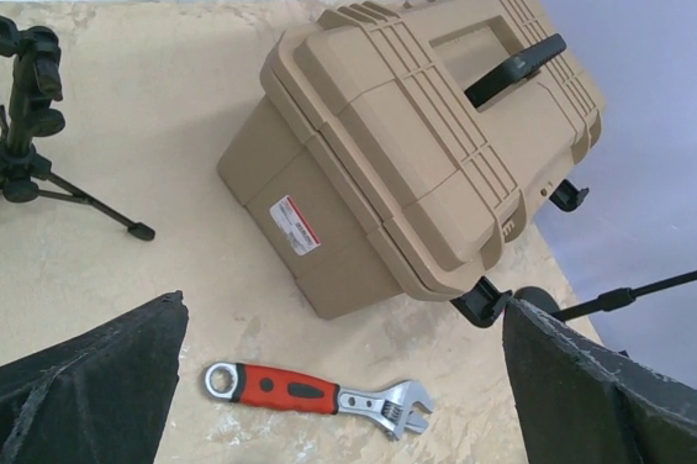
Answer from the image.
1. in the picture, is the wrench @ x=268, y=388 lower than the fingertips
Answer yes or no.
Yes.
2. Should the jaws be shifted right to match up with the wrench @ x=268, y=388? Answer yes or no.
no
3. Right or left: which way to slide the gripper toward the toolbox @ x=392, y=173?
Hmm, right.
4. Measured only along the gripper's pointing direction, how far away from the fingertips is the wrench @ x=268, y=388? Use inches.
Around 5.0 in forward.
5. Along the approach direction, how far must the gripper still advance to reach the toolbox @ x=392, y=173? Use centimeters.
Roughly 20.9 cm ahead of the tips.
